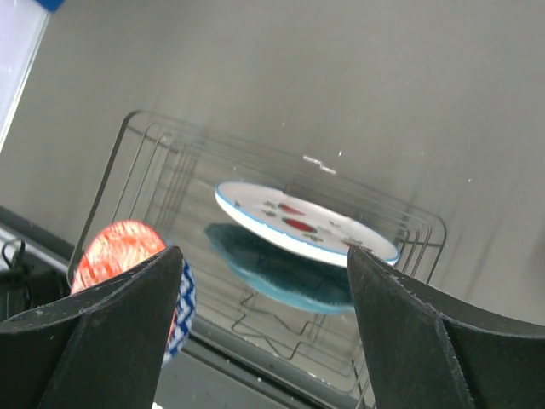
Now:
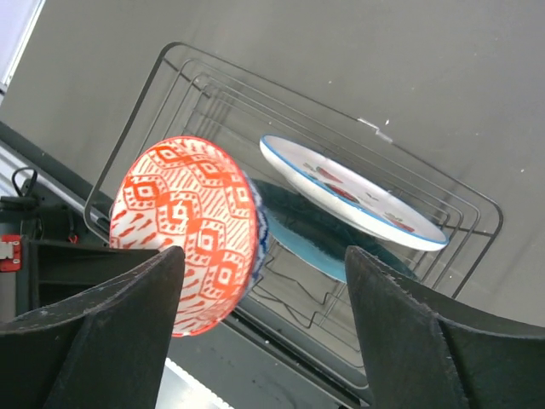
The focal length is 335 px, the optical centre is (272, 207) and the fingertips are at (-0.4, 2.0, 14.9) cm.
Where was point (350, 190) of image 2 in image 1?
[311, 221]
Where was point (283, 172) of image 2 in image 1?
[234, 216]
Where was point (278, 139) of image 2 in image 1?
[234, 184]
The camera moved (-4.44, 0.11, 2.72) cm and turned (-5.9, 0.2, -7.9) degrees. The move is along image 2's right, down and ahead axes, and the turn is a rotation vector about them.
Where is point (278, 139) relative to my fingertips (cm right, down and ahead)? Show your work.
In image 1: (234, 184)
Lens distortion: small
Without the rotation = (234, 184) rotated by (5.9, -0.2, 7.9) degrees = (238, 144)
Parallax in x = 238 - 278 = -40 px
Pixels from centre = 238 - 272 = -34 px
Depth = (focal length * move right - pixels from centre * move ahead) / parallax = (335 * (-4.44) - (-34) * 2.72) / (-40) = (-1487.4 - (-92.48)) / (-40) = -1394.92 / (-40) = 34.9 cm
Right of the camera = (x - centre x) * depth / focal length = (278 - 272) * 34.9 / 335 = 0.6 cm
Down from the camera = (y - centre y) * depth / focal length = (139 - 207) * 34.9 / 335 = -7.1 cm
Offset = (right, down, depth) - fingertips = (0.6, -7.1, 34.9) - (-0.4, 2.0, 14.9) = (1.0, -9.1, 20.0) cm
Between the fingers? no
